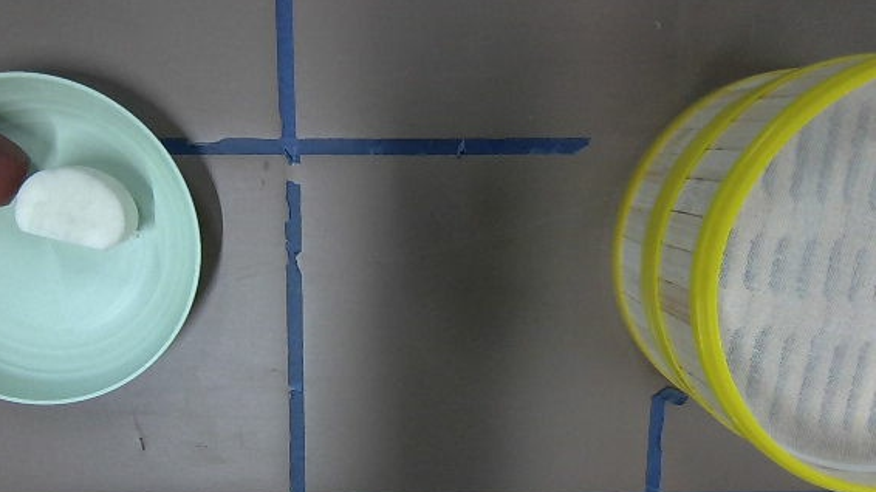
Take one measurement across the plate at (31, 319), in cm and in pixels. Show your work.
True size ≈ 20.0 cm
Opposite edges: (43, 75), (43, 403)
Size in pixels = 403 - 75 = 328 px
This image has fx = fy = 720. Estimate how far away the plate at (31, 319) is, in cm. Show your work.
Distance from the camera = focal length × true size / size in pixels = 720 × 20.0 / 328 = 43.9 cm
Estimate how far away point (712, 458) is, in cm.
48.5
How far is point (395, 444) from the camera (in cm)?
48.0
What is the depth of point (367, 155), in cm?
44.6
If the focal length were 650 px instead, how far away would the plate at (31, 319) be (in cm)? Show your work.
Distance from the camera = focal length × true size / size in pixels = 650 × 20.0 / 328 = 39.6 cm
